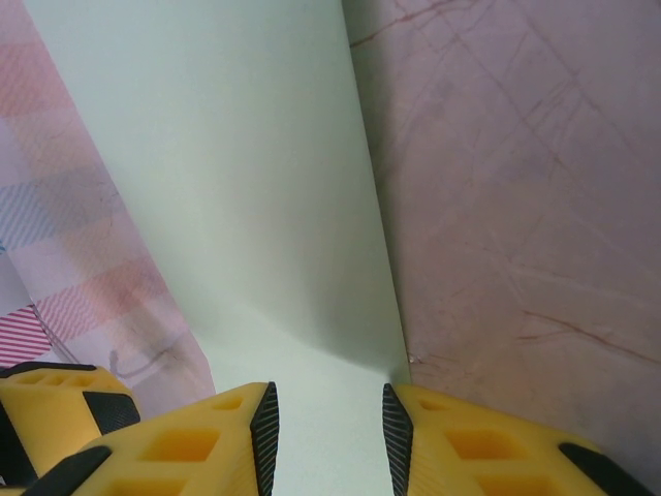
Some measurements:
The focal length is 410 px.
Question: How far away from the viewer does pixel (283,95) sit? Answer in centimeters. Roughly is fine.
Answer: 7

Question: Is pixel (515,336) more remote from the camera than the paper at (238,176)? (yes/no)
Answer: No

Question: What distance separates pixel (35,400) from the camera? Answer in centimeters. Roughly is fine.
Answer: 18

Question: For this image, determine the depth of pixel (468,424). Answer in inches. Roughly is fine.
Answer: 3

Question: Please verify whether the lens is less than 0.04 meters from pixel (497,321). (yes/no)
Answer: No

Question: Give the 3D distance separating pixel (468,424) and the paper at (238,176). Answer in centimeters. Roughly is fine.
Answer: 7

